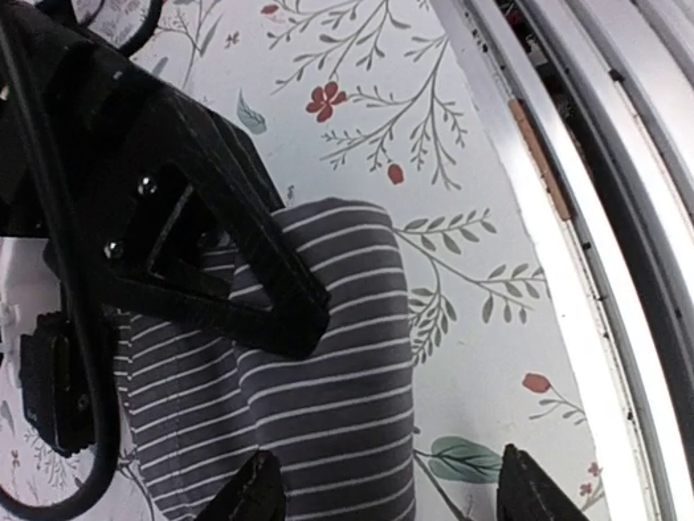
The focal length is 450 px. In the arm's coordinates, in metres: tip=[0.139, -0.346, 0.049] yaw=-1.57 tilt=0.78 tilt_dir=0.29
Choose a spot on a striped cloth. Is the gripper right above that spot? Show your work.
Striped cloth: at (205, 399)
Where the gripper would land: (413, 456)
Gap right in the picture: about -0.065 m
Gap up in the picture: about 0.013 m
Picture right, in the arm's axes = (cos(yaw), sin(yaw)) = (cos(-1.57), sin(-1.57)) = (0.001, -1.000)
Picture up, in the arm's axes = (-sin(yaw), cos(yaw)) = (1.000, 0.001)
Move = gap right * picture right + gap up * picture up = -0.065 * (0.001, -1.000) + 0.013 * (1.000, 0.001) = (0.013, 0.065) m
New position = tip + move = (0.139, -0.346) + (0.013, 0.065) = (0.152, -0.281) m
Length of the move = sqrt(0.013^2 + 0.065^2) = 0.066 m
Lined up (within 0.02 m)? 0.066 >= 0.02, so no
